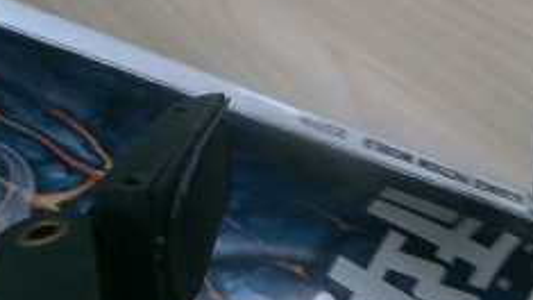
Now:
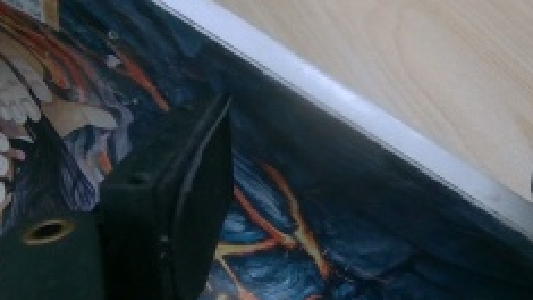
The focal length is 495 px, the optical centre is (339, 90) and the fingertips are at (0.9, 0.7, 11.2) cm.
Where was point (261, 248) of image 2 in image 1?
[85, 189]
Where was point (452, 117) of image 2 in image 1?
[278, 62]
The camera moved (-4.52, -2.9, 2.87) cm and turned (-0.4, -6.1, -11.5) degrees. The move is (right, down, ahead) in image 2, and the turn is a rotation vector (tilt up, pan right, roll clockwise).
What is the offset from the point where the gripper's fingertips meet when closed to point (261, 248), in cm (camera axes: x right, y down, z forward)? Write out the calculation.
Match in image 1: (85, 189)
Lens distortion: small
Without the rotation = (85, 189) rotated by (0.4, 6.1, 11.5) degrees = (135, 136)
Disparity in x = 135 − 261 = -126 px
Pixels from centre = 135 − 339 = -204 px
Depth = (focal length × move right − pixels from centre × move ahead) / disparity = (495 × (-4.52) − (-204) × 2.87) / (-126) = (-2237.4 − (-585.48)) / (-126) = -1651.92 / (-126) = 13.1 cm
Right of the camera = (x − centre x) × depth / focal length = (261 − 339) × 13.1 / 495 = -2.1 cm
Down from the camera = (y − centre y) × depth / focal length = (248 − 90) × 13.1 / 495 = 4.2 cm
Offset = (right, down, depth) − fingertips = (-2.1, 4.2, 13.1) − (0.9, 0.7, 11.2) = (-3.0, 3.5, 1.9) cm
If I closed now, would that point be between the fingertips? no
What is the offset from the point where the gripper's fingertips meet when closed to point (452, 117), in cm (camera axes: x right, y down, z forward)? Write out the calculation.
Match in image 1: (278, 62)
Lens distortion: small
Without the rotation = (278, 62) rotated by (0.4, 6.1, 11.5) degrees = (338, 52)
Disparity in x = 338 − 452 = -114 px
Pixels from centre = 338 − 339 = -1 px
Depth = (focal length × move right − pixels from centre × move ahead) / disparity = (495 × (-4.52) − (-1) × 2.87) / (-114) = (-2237.4 − (-2.87)) / (-114) = -2234.53 / (-114) = 19.6 cm
Right of the camera = (x − centre x) × depth / focal length = (452 − 339) × 19.6 / 495 = 4.5 cm
Down from the camera = (y − centre y) × depth / focal length = (117 − 90) × 19.6 / 495 = 1.1 cm
Offset = (right, down, depth) − fingertips = (4.5, 1.1, 19.6) − (0.9, 0.7, 11.2) = (3.6, 0.4, 8.4) cm
If I closed now, would that point be between the fingertips? no
